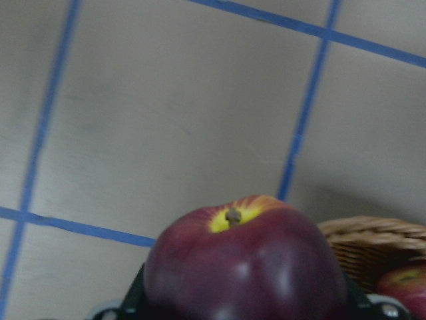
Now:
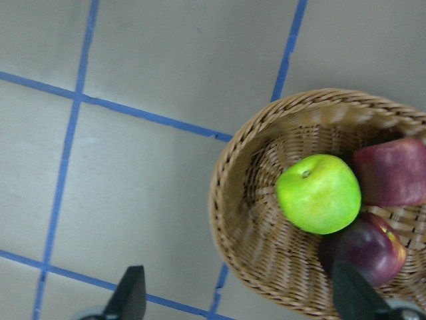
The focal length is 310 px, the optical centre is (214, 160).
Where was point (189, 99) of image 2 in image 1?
[172, 213]
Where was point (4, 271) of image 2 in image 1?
out of view
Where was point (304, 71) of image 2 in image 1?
[311, 175]
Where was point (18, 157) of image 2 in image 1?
out of view
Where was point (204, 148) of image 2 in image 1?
hidden
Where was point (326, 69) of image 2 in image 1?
[336, 173]
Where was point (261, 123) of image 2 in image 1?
hidden
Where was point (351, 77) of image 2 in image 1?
[364, 180]
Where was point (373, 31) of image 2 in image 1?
[385, 128]
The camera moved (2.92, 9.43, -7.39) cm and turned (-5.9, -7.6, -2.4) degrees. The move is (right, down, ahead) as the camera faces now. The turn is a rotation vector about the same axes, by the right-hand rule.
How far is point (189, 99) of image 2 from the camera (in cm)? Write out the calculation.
In image 1: (172, 213)
Lens distortion: small
Without the rotation = (172, 213) rotated by (5.9, 7.6, 2.4) degrees = (212, 179)
Disparity in y = 179 − 99 = 80 px
Pixels from centre = 179 − 160 = 19 px
Depth = (focal length × move down − pixels from centre × move ahead) / disparity = (310 × 9.43 − 19 × (-7.39)) / 80 = (2923.3 − (-140.41)) / 80 = 3063.71 / 80 = 38.3 cm
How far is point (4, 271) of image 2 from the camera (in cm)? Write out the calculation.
In image 1: out of view, so can't triangulate
Estimated depth ≈ 43.4 cm
